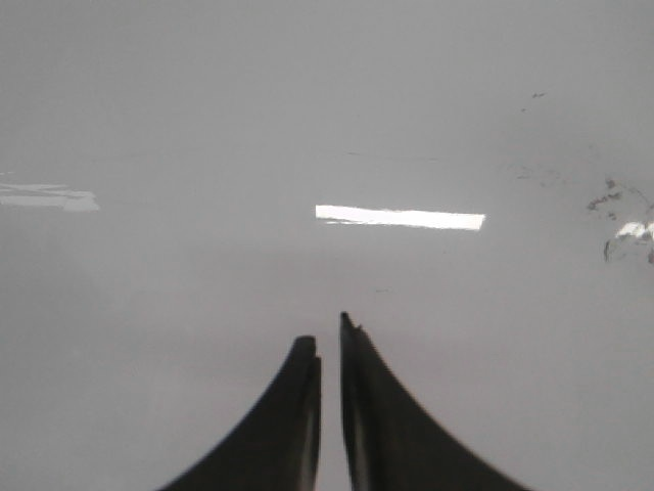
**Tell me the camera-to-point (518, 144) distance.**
around 36.4cm

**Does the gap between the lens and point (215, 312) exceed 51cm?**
no

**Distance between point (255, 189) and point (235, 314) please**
around 9.4cm

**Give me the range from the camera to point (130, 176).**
around 38.4cm

